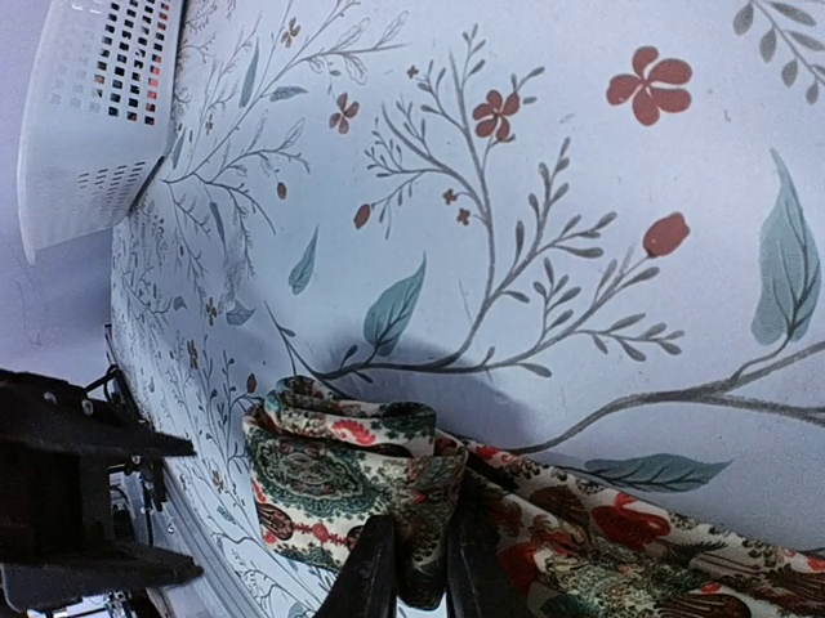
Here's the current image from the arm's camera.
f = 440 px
**Determine the lateral and vertical displacement of the end effector required to align it with the white perforated plastic basket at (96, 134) in the gripper's frame.
1: right: 198 millimeters and down: 94 millimeters 2: left: 198 millimeters and up: 94 millimeters 3: left: 198 millimeters and down: 94 millimeters 4: right: 198 millimeters and up: 94 millimeters**
2

**How far is the cloth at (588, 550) laterally from where the fingertips are?
1: left: 34 millimeters 2: right: 34 millimeters**
2

**How much farther forward along the approach axis is the white perforated plastic basket than the fingertips?
1: 373 millimeters 2: 172 millimeters 3: 1745 millimeters 4: 807 millimeters**
2

